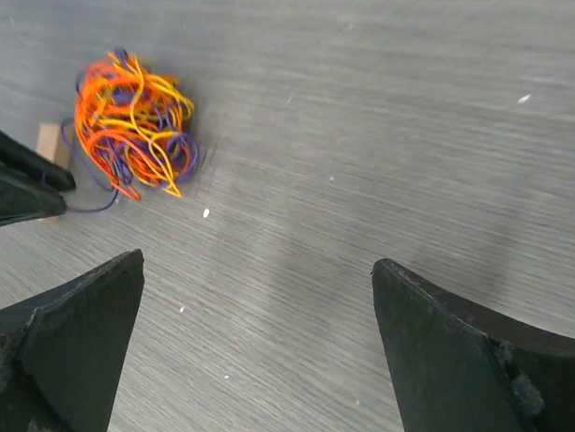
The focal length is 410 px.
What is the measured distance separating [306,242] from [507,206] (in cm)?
9.5

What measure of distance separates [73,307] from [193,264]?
0.157 m

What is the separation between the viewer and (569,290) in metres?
0.167

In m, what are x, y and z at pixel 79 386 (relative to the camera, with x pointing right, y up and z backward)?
(-0.051, -0.042, -0.096)

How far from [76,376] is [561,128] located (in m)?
0.197

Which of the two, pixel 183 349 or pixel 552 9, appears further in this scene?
pixel 183 349

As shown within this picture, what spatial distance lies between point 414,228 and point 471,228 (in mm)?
24

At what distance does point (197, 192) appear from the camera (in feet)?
0.831

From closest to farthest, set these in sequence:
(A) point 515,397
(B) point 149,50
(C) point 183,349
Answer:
1. (A) point 515,397
2. (C) point 183,349
3. (B) point 149,50

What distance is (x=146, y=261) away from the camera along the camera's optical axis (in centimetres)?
26.7

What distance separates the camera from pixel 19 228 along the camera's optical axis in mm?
335

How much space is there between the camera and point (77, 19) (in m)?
0.324

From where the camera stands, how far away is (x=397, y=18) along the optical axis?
208mm

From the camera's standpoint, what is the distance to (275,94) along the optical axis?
0.771 ft

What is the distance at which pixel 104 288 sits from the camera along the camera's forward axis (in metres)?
0.111

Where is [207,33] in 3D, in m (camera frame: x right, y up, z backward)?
(-0.052, 0.119, -0.261)

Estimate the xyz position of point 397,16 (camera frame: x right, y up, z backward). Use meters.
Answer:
(0.055, 0.101, -0.208)

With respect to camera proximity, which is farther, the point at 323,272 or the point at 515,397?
the point at 323,272

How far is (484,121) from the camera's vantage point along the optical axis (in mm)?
186

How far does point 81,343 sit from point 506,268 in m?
0.165

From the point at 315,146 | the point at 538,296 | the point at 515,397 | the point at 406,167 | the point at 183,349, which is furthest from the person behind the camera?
the point at 183,349

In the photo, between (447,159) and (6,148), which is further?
(6,148)

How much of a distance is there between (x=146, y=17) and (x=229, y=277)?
7.86 inches
